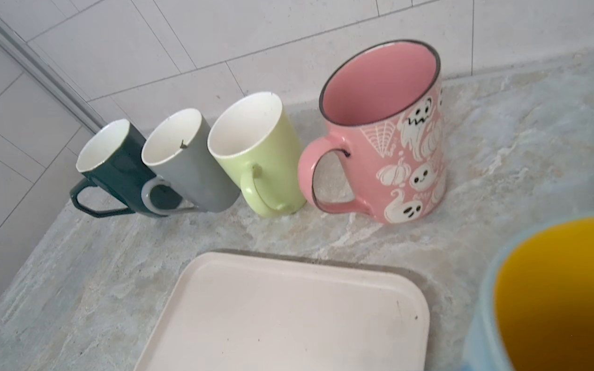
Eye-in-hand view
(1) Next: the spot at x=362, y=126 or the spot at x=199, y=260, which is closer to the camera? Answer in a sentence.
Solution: The spot at x=362, y=126 is closer to the camera.
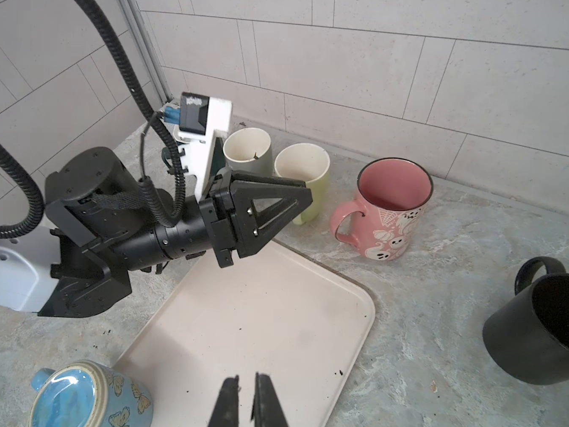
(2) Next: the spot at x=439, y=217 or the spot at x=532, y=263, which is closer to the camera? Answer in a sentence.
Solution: The spot at x=532, y=263 is closer to the camera.
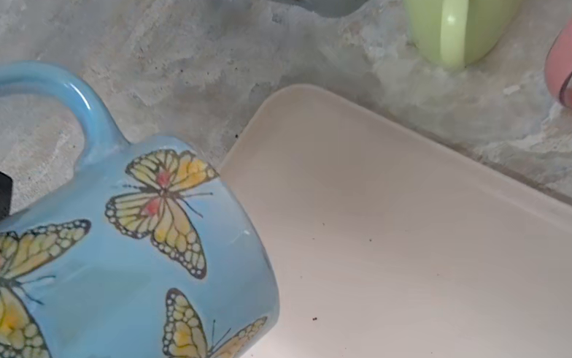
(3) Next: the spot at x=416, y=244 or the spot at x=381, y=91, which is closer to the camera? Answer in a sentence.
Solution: The spot at x=416, y=244 is closer to the camera.
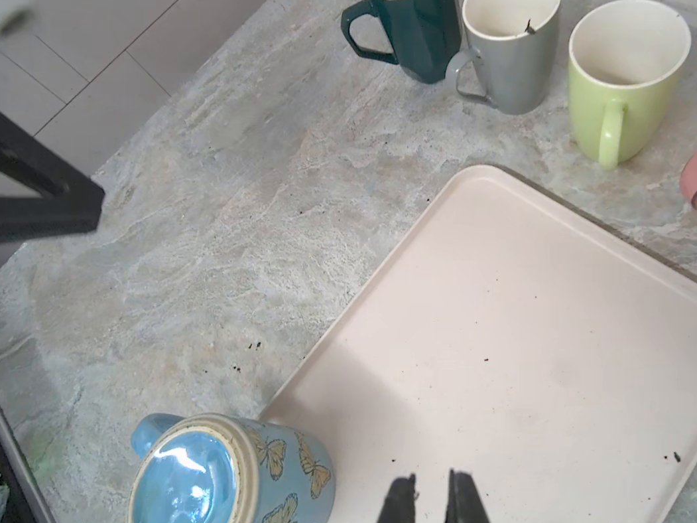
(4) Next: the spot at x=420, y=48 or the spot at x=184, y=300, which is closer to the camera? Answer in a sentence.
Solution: The spot at x=420, y=48 is closer to the camera.
